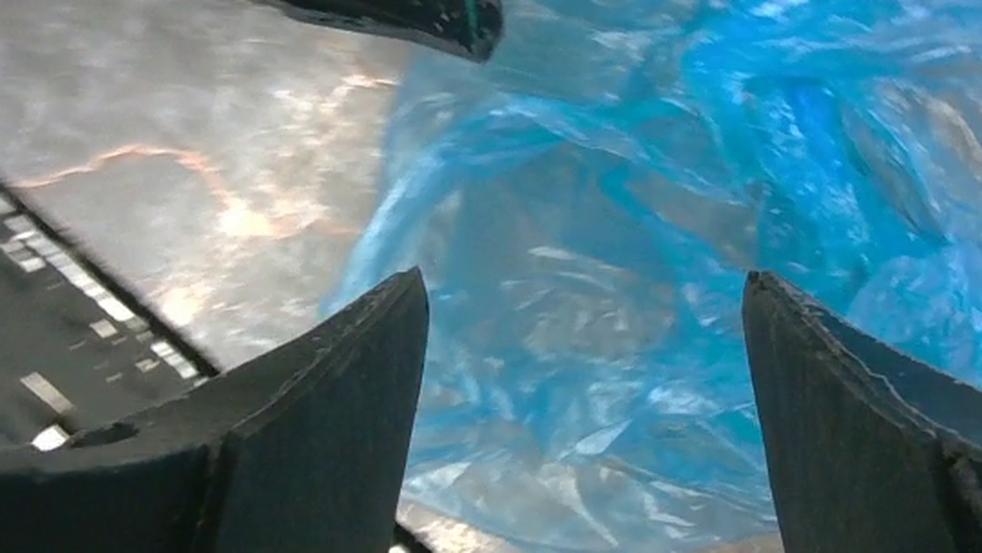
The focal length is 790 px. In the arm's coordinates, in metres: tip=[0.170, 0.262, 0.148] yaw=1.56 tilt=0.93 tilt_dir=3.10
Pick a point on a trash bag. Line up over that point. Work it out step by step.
Trash bag: at (752, 98)
Going straight down, the gripper lands at: (572, 263)
Gap right in the image ≈ 0.064 m
Gap up in the image ≈ 0.060 m
Image right, in the arm's axes = (cos(yaw), sin(yaw)) = (cos(1.56), sin(1.56)) = (0.011, 1.000)
Image up, in the arm's axes = (-sin(yaw), cos(yaw)) = (-1.000, 0.011)
Move = gap right · image right + gap up · image up = 0.064 · (0.011, 1.000) + 0.060 · (-1.000, 0.011) = (-0.059, 0.065) m
Goal = tip + move = (0.170, 0.262) + (-0.059, 0.065) = (0.111, 0.327) m
Length of the move = √((-0.059)² + 0.065²) = 0.088 m
Lined up before moving (within 0.02 m)? 0.088 ≥ 0.02, so no
